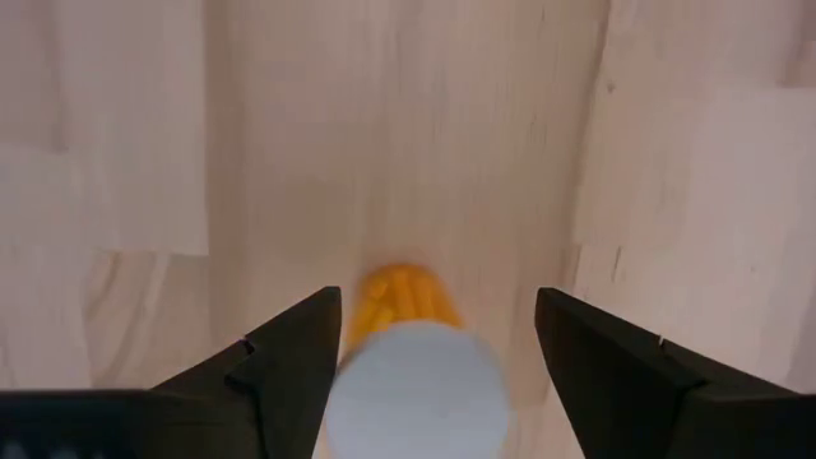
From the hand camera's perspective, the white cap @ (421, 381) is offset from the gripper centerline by 0.5 cm down.
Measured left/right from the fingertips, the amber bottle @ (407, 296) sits 1.0 cm left.
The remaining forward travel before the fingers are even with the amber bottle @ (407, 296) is 2.1 cm.
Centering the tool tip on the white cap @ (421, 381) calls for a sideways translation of 0.7 cm left.
